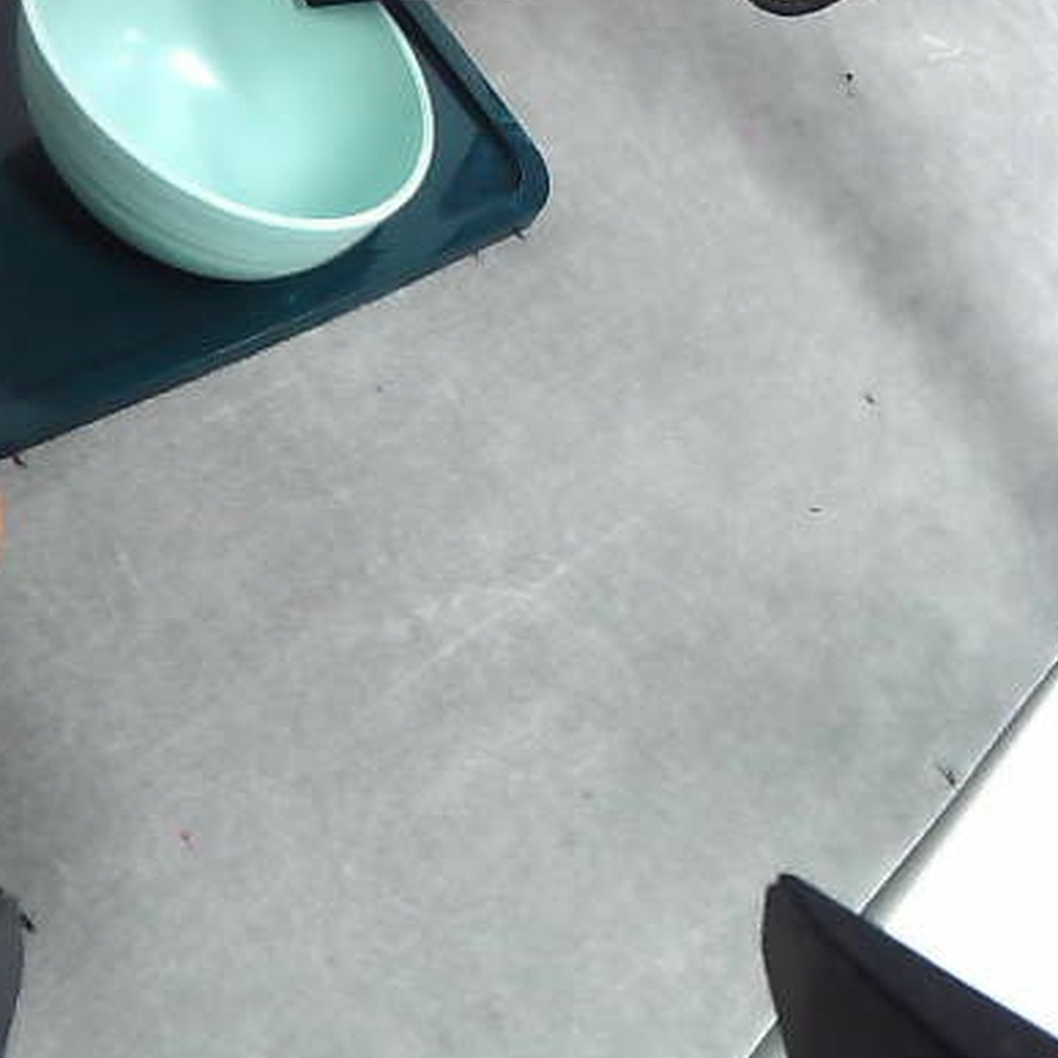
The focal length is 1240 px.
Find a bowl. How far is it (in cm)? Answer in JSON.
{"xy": [241, 127], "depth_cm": 40.6}
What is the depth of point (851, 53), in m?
0.612
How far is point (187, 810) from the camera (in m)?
0.316
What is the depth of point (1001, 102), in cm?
66.1
